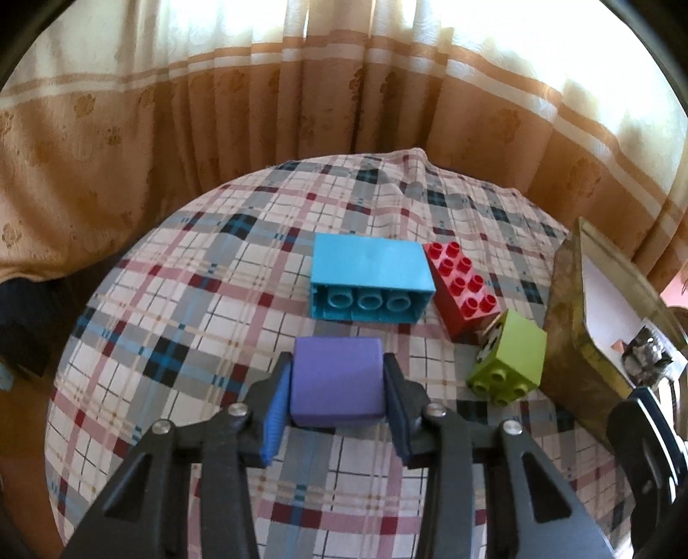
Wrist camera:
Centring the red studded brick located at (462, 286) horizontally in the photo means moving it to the left.
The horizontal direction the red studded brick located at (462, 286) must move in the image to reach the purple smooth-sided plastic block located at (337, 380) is left.
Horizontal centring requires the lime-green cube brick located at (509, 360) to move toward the left.
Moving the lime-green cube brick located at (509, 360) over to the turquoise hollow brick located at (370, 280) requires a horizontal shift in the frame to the left.
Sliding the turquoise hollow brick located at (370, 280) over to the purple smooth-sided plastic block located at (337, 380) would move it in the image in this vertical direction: down.
